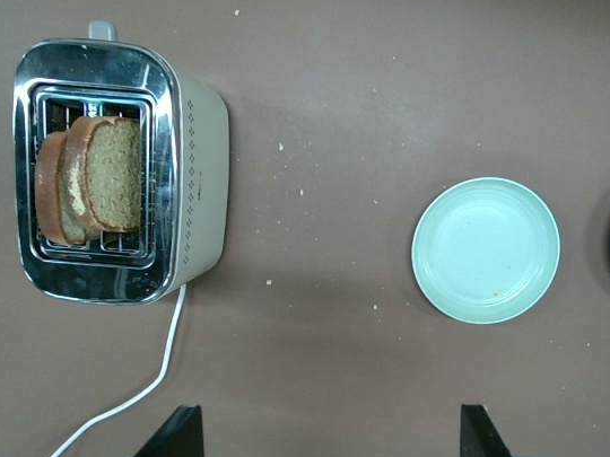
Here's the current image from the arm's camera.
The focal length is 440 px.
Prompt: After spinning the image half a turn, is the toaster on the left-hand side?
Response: No

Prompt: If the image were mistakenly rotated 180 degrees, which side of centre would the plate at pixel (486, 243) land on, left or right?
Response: Left

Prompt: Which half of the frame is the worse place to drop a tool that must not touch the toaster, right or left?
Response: Left

